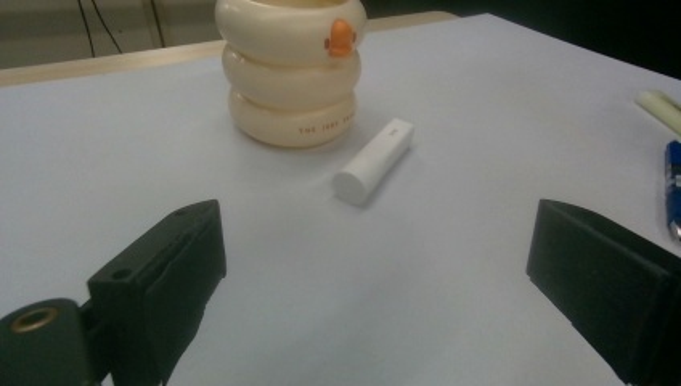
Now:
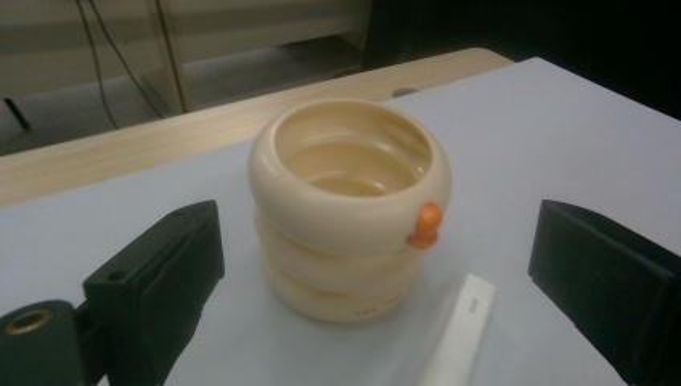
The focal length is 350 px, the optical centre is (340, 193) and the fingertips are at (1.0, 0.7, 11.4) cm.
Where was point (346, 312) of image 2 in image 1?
[292, 130]
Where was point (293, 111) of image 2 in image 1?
out of view
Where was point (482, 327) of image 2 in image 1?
[397, 144]
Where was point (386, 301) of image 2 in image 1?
[323, 124]
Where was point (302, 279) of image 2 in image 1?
[259, 96]
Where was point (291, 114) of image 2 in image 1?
out of view
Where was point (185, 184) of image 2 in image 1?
[167, 81]
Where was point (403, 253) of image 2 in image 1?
[331, 69]
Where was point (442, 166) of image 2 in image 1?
[356, 6]
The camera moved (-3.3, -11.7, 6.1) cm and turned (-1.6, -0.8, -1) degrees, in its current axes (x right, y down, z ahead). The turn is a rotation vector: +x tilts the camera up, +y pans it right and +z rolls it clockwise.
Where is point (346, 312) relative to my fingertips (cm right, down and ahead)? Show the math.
Same point in image 1: (292, 130)
Lens distortion: small
With the camera's turn undone = (292, 130) rotated by (1.6, 0.8, 1) degrees = (298, 119)
Parallax in y = 119 - 312 = -193 px
Pixels from centre = 119 - 193 = -74 px
Depth = (focal length × move down - pixels from centre × move ahead) / parallax = (350 × (-11.7) - (-74) × 6.1) / (-193) = (-4095 - (-451.4)) / (-193) = -3643.6 / (-193) = 18.9 cm
Right of the camera = (x - centre x) × depth / focal length = (346 - 340) × 18.9 / 350 = 0.3 cm
Down from the camera = (y - centre y) × depth / focal length = (312 - 193) × 18.9 / 350 = 6.4 cm
Offset = (right, down, depth) - fingertips = (0.3, 6.4, 18.9) - (1.0, 0.7, 11.4) = (-0.7, 5.7, 7.5) cm
Between the fingers? no
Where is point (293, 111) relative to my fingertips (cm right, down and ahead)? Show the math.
Same point in image 1: out of view, so can't triangulate
Depth ≈ 18.6 cm
Right of the camera = (x - centre x) × depth / focal length = (293 - 340) × 18.6 / 350 = -2.5 cm
Down from the camera = (y - centre y) × depth / focal length = (111 - 193) × 18.6 / 350 = -4.4 cm
Offset = (right, down, depth) - fingertips = (-2.5, -4.4, 18.6) - (1.0, 0.7, 11.4) = (-3.5, -5.1, 7.2) cm
Between the fingers? no
